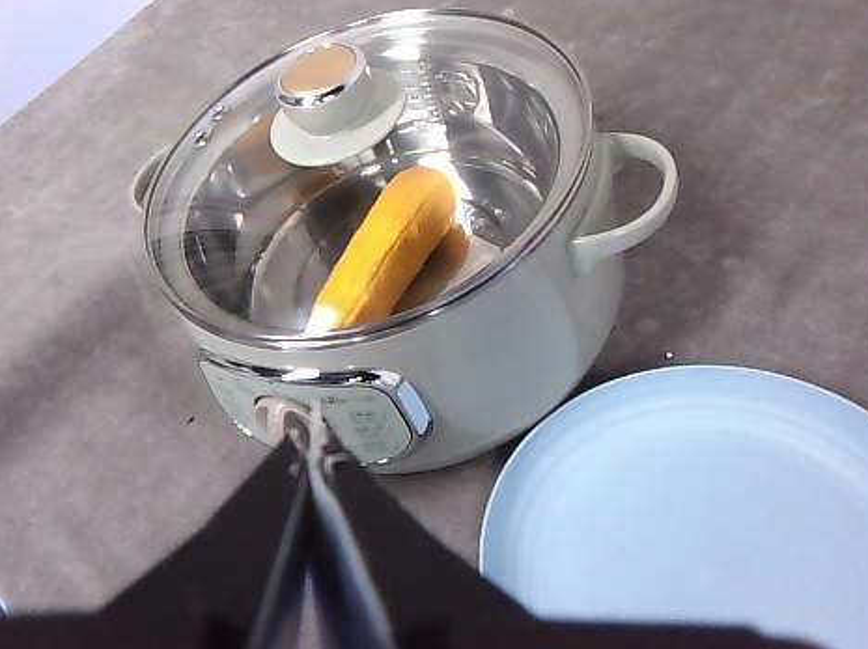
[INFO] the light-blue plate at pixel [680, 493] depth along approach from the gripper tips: 22.5 cm
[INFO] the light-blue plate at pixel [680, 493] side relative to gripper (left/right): Right
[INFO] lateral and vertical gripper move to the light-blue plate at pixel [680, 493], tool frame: 17.6 cm right / 16.4 cm down
